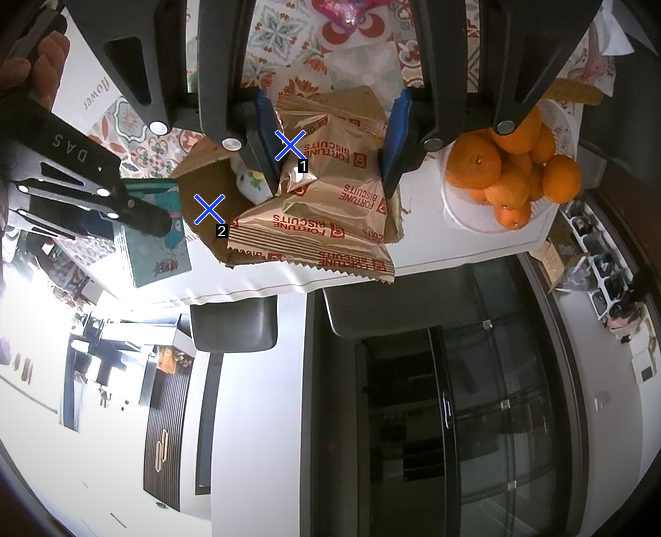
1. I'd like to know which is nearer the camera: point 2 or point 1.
point 1
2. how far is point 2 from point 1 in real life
25.3 cm
